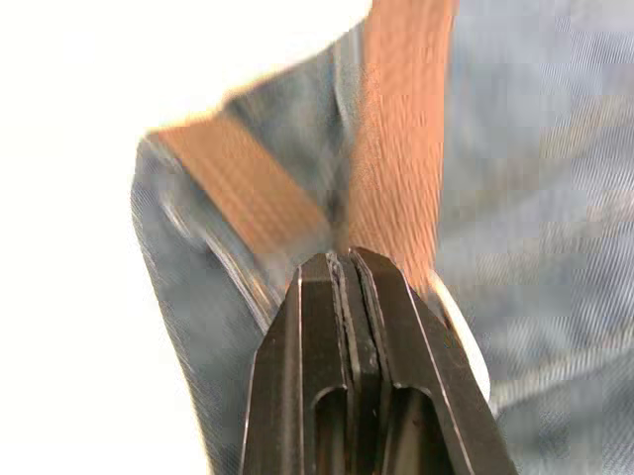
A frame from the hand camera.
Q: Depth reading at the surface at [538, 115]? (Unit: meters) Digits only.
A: 0.18
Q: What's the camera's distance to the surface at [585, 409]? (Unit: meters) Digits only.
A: 0.11
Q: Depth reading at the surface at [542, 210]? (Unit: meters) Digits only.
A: 0.15
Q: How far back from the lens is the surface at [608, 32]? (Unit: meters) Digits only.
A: 0.20
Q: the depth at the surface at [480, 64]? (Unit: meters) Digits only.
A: 0.20
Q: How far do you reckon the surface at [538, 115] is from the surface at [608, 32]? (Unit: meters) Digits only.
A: 0.07
